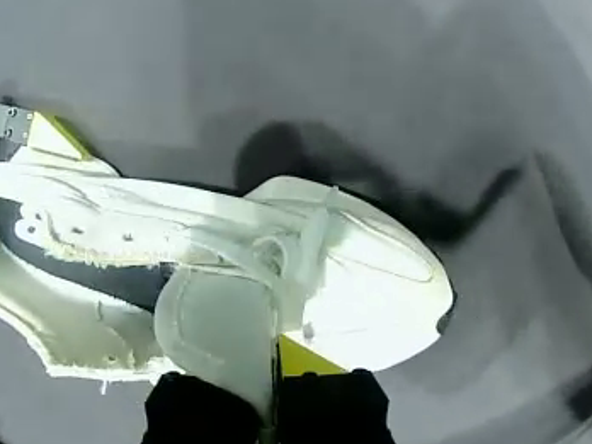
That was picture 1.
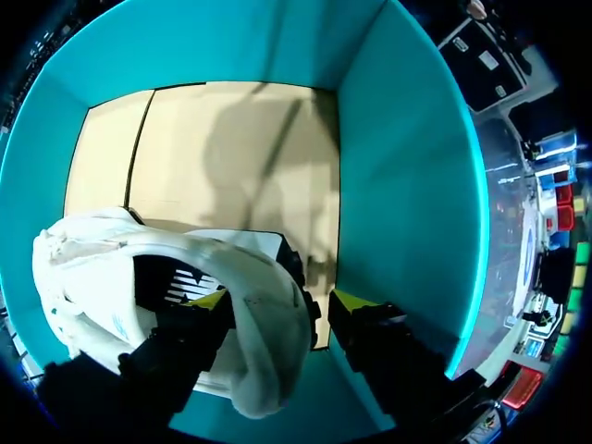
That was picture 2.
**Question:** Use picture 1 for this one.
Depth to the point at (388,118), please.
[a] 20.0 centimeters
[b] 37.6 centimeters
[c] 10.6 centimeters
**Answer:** a

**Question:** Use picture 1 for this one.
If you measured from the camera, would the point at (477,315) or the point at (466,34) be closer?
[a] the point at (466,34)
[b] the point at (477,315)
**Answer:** a

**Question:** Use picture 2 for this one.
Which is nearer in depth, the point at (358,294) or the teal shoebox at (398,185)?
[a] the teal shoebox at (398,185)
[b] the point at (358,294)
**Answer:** a

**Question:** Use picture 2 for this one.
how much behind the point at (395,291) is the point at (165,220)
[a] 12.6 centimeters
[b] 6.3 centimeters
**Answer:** b

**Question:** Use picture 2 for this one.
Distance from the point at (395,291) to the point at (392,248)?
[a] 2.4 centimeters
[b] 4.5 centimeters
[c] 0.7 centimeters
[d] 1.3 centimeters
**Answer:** a

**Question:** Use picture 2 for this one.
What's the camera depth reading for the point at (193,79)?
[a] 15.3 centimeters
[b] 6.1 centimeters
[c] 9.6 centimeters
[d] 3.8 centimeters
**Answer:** a

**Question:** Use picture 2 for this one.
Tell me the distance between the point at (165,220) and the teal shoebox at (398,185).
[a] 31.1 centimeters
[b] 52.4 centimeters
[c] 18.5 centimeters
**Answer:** c

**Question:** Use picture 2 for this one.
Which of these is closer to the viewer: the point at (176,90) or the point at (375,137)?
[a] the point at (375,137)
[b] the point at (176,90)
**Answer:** a

